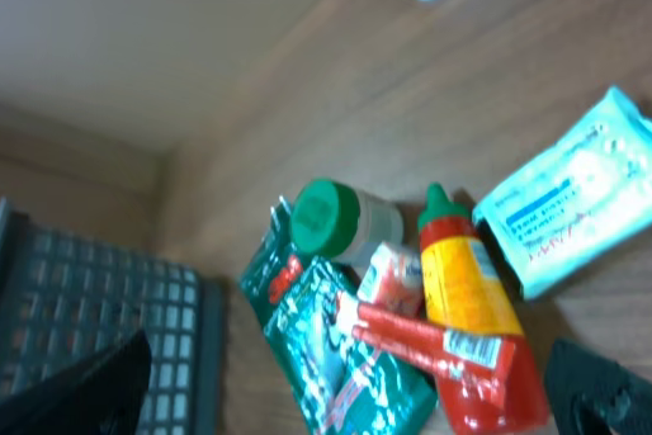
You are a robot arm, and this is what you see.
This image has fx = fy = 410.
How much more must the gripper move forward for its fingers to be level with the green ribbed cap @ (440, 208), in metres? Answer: Looks like 0.206 m.
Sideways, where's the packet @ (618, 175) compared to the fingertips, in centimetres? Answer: Best guess: 15.3 cm right.
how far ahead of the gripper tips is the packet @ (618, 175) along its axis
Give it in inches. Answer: About 5.8 in along the axis.
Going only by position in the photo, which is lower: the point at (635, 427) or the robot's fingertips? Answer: In the photo, the point at (635, 427) appears lower than the robot's fingertips.
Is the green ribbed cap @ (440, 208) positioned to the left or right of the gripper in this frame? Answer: Going by the photo, right.
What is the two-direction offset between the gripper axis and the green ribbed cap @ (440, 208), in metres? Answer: Shift 0.068 m right and 0.058 m down.
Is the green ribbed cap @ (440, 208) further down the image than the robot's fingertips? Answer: No.
